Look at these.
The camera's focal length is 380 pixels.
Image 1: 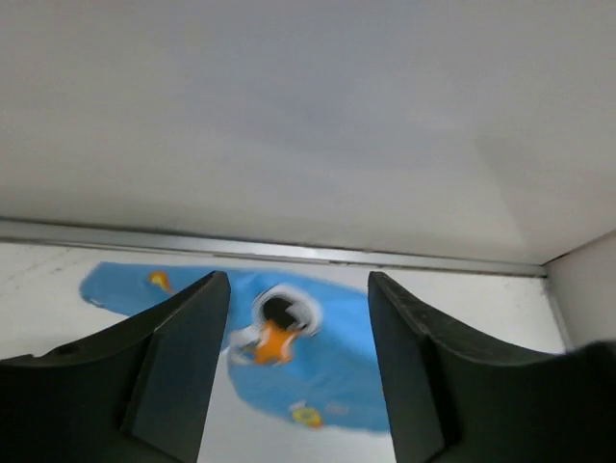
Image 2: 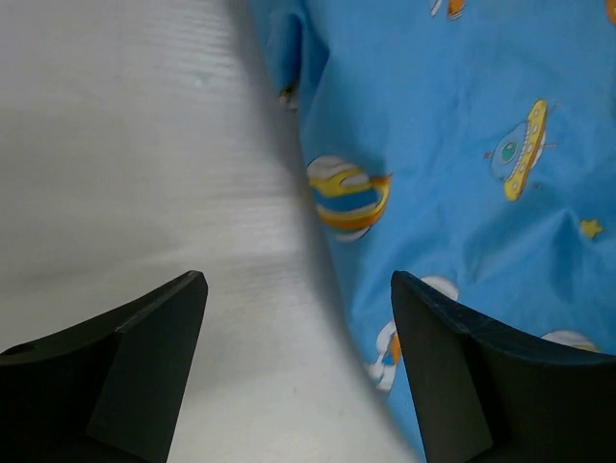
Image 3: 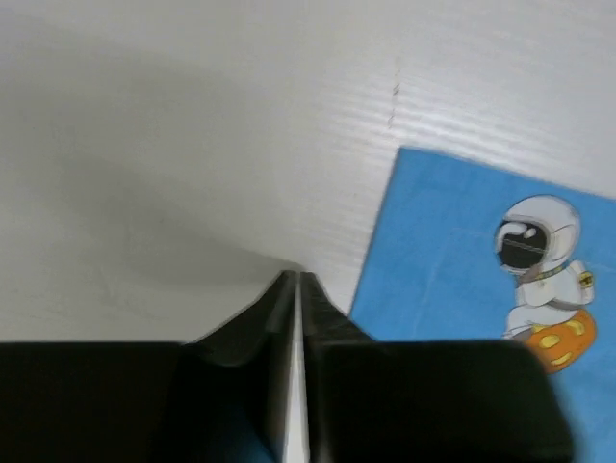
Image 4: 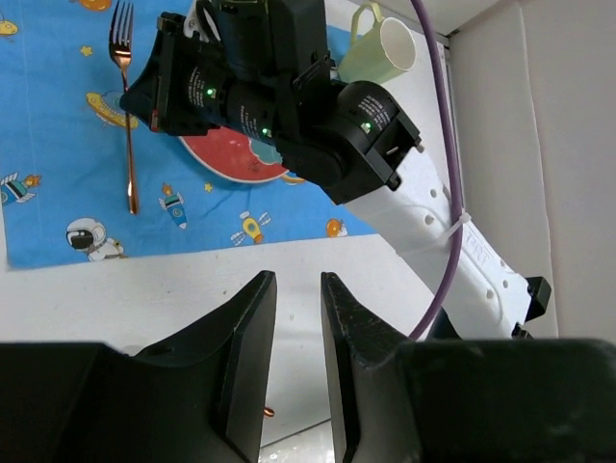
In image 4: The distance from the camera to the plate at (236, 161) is 19 inches.
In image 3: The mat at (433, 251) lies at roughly 6 inches from the camera.
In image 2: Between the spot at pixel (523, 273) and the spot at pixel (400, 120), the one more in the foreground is the spot at pixel (400, 120).
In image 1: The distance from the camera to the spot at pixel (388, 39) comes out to 11 inches.
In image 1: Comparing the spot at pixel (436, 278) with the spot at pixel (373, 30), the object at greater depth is the spot at pixel (436, 278).
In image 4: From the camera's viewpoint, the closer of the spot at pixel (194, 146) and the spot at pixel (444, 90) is the spot at pixel (444, 90).
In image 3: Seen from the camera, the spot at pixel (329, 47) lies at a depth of 5 inches.
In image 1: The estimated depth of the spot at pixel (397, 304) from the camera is 4 inches.
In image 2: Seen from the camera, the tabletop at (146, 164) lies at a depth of 6 inches.
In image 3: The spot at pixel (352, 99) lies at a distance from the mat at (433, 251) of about 3 inches.
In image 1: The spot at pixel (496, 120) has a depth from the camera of 15 inches.
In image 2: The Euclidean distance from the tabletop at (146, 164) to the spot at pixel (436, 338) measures 5 inches.
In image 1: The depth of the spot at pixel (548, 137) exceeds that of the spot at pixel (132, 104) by 4 inches.
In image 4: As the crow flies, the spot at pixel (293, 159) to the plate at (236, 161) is 9 inches.
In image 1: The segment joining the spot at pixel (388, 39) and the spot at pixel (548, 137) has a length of 10 inches.
